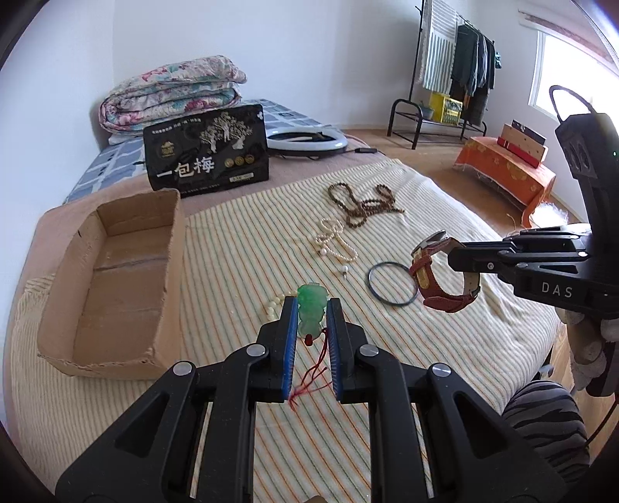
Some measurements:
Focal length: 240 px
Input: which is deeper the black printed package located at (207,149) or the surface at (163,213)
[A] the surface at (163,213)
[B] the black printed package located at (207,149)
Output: [B]
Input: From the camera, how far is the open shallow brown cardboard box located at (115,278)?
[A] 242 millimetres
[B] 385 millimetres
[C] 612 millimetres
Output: [A]
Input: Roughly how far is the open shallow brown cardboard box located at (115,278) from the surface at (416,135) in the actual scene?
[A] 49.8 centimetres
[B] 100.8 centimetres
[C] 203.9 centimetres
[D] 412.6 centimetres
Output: [C]
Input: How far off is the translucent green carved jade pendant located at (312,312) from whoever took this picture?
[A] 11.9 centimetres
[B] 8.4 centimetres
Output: [A]
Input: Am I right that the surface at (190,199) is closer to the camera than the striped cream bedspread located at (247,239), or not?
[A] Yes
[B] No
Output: [B]
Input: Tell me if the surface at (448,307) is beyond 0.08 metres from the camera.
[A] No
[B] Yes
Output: [B]
